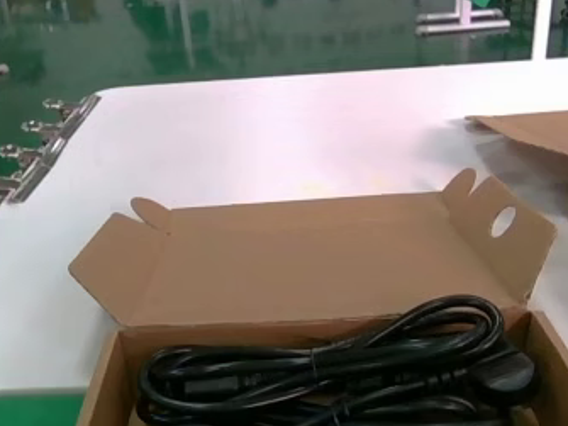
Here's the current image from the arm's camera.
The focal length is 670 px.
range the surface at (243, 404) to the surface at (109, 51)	367.2 cm
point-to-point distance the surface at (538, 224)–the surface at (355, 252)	12.9 cm
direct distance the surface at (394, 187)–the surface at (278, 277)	19.2 cm
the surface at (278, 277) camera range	45.6 cm
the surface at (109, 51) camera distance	374.4 cm
